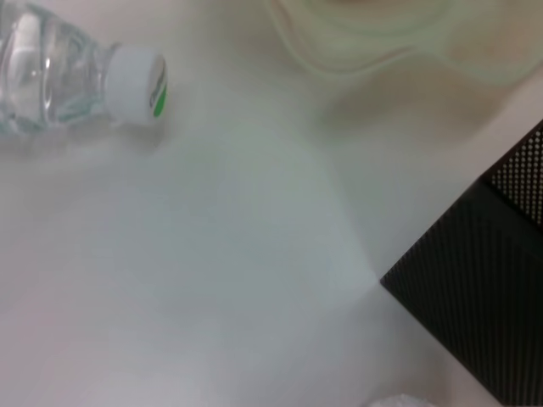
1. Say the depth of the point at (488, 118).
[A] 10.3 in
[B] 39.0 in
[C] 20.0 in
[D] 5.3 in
[A] 10.3 in
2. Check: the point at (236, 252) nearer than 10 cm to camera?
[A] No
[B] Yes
[A] No
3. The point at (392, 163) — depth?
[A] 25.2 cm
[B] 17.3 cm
[A] 25.2 cm
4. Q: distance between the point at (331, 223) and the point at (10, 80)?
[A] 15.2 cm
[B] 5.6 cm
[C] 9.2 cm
[A] 15.2 cm
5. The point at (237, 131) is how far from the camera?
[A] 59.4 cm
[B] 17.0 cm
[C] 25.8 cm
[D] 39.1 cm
[C] 25.8 cm
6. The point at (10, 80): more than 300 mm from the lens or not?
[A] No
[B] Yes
[A] No
